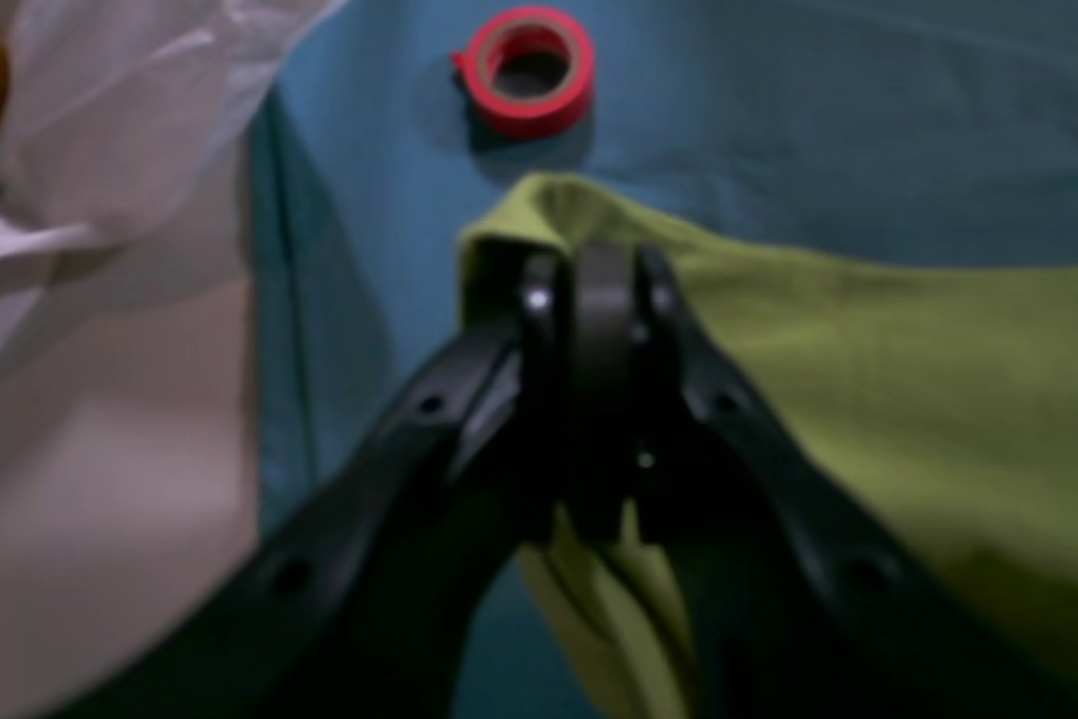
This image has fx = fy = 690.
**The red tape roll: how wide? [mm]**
48 mm

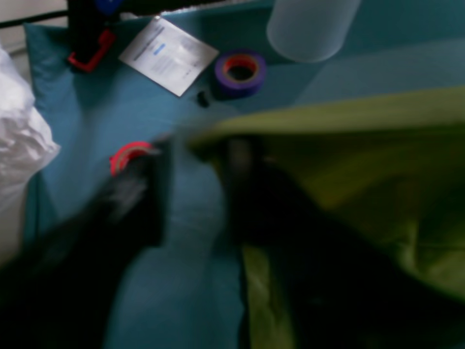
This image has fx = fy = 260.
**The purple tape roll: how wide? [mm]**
53 mm

